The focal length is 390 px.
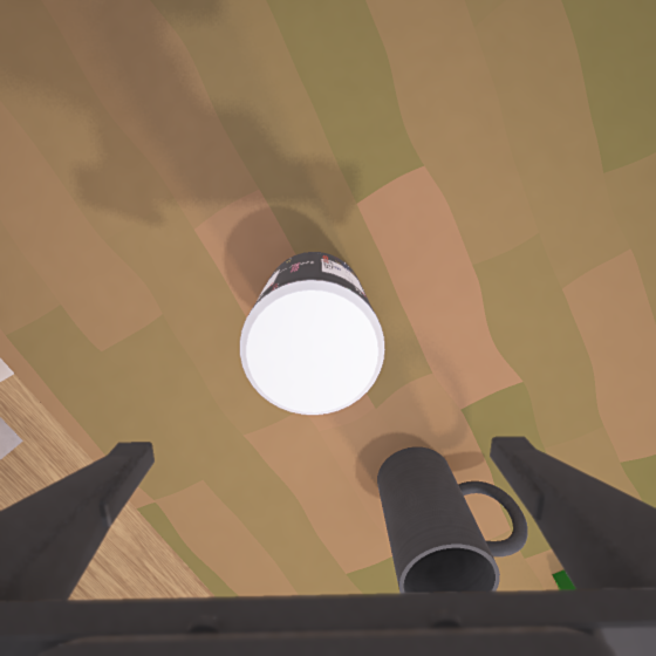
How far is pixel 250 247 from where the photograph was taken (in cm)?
28.7

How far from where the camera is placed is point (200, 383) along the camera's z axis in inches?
12.65

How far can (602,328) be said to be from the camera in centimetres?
31.4

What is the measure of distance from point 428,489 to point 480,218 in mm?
205

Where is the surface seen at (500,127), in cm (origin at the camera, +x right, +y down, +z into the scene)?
(11.7, -13.6, 26.5)

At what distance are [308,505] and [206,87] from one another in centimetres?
34.5

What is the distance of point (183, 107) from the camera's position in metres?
0.257

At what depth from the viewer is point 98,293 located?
295mm

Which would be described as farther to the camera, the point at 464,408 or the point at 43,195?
the point at 464,408

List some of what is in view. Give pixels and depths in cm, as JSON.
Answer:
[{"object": "mug", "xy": [441, 523], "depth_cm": 26.6}, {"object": "can", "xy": [312, 336], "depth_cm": 19.4}]

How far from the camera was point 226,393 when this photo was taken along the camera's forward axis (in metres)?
0.325

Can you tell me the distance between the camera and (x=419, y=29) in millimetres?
246

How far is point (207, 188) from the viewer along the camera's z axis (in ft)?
0.896

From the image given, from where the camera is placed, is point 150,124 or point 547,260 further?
point 547,260

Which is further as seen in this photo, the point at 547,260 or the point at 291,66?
the point at 547,260

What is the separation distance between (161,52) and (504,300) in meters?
0.293

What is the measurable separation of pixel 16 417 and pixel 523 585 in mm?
1446

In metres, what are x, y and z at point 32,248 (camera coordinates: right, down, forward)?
(-0.214, -0.057, 0.283)
